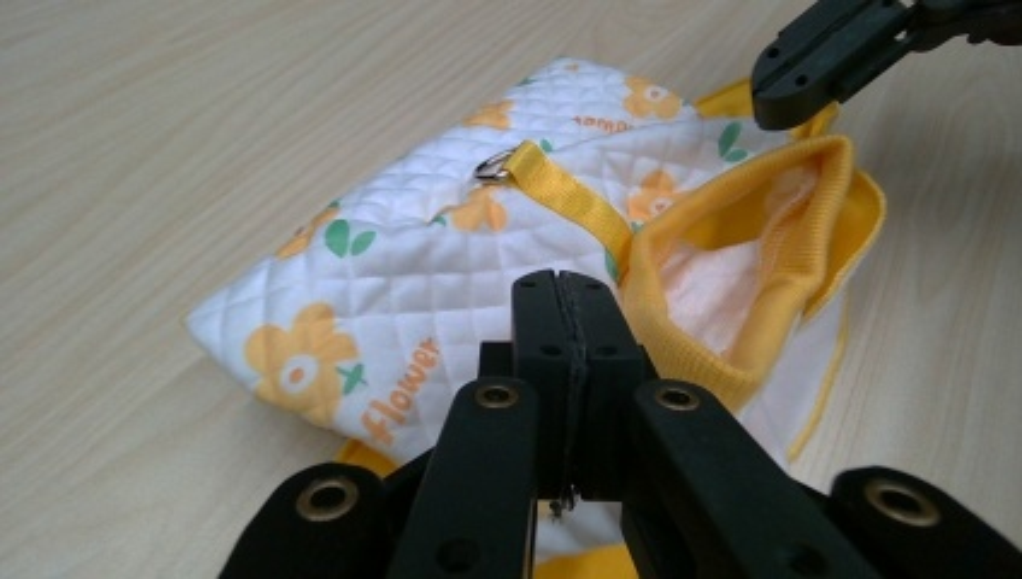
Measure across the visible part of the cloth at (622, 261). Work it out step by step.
Actual size ≈ 17.8 cm
Opposite edges: (250, 268), (858, 257)
Apparent size = sqrt((858 - 250)^2 + (268 - 257)^2) = 608 px
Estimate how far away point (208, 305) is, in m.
0.152
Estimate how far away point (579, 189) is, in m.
0.167
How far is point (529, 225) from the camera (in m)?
0.158
